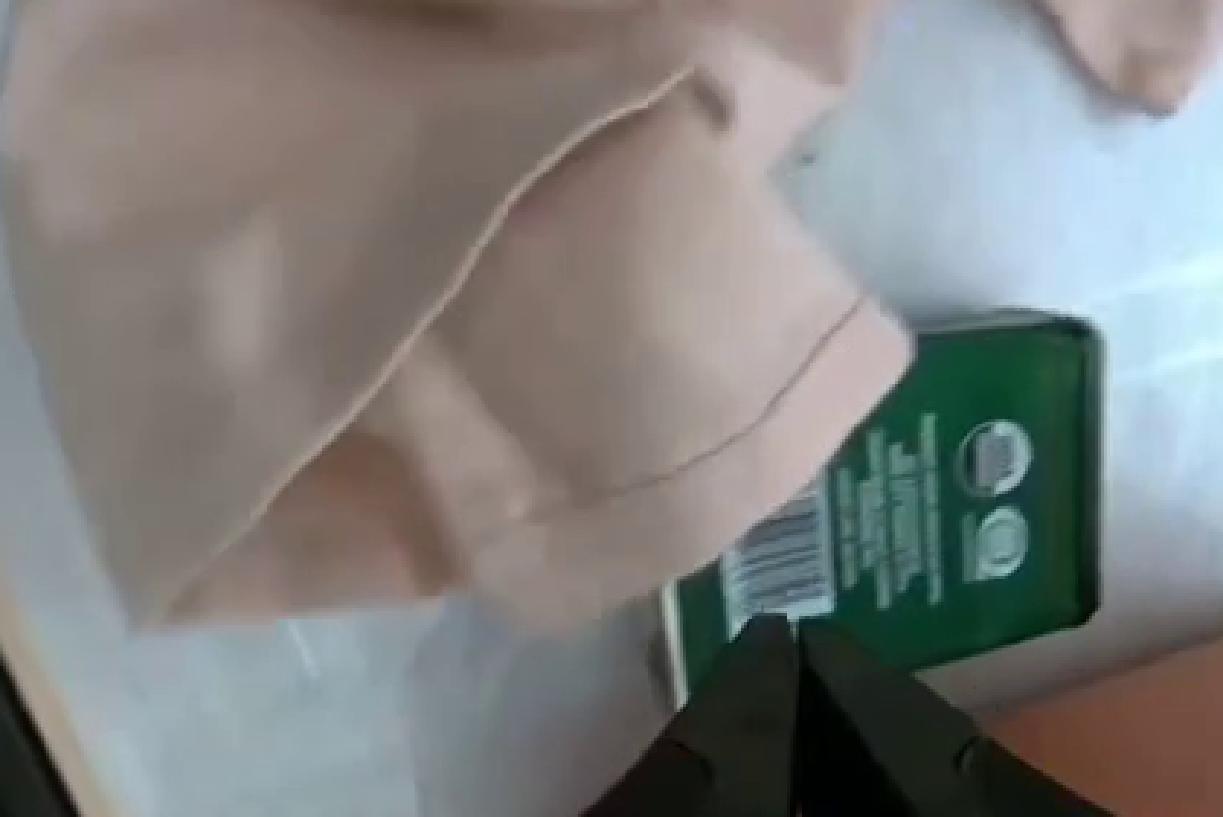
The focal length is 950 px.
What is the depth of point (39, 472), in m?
0.157
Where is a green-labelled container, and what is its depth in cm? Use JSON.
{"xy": [936, 545], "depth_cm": 16.3}
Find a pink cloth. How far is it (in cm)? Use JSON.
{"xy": [457, 341], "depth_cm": 12.0}
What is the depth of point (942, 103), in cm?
17.6
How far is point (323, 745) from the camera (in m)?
0.181
